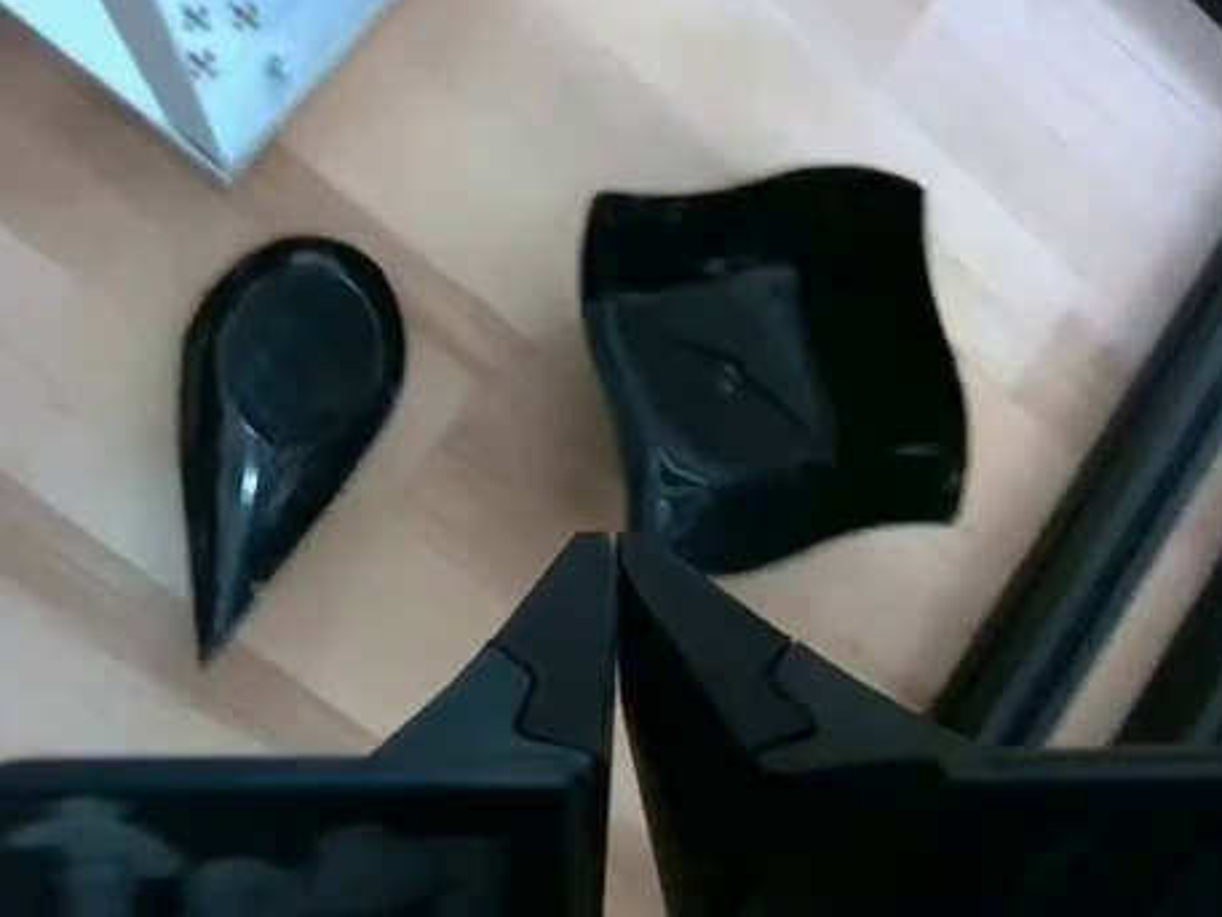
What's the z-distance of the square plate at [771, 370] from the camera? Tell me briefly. 22.1 cm.
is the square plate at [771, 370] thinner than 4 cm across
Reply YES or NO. NO
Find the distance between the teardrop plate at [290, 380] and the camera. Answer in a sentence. The camera is 19.5 cm from the teardrop plate at [290, 380].
